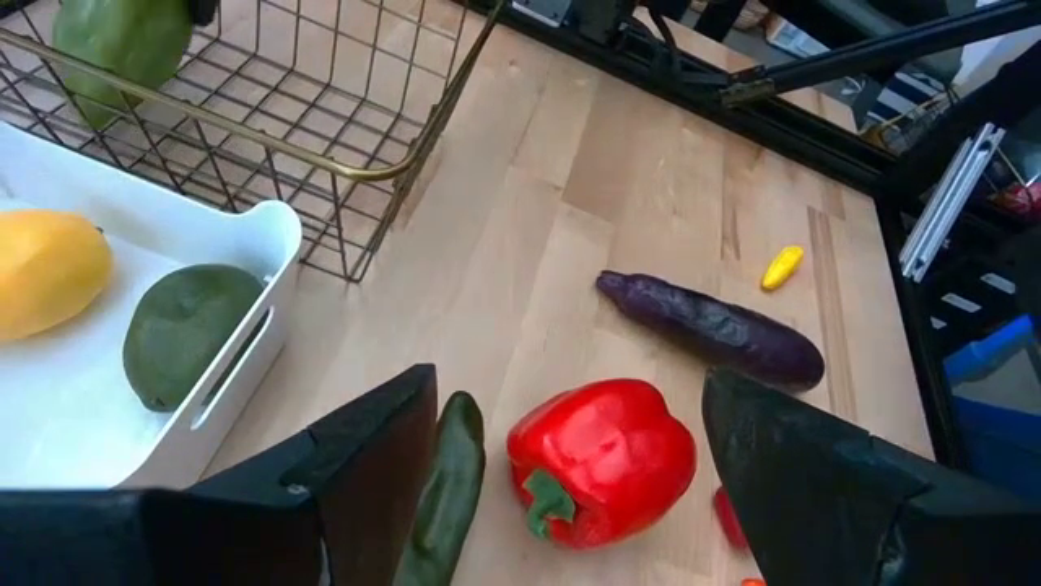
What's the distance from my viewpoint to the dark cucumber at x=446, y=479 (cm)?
24.1cm

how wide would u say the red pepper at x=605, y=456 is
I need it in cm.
8.8cm

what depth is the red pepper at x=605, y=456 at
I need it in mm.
233mm

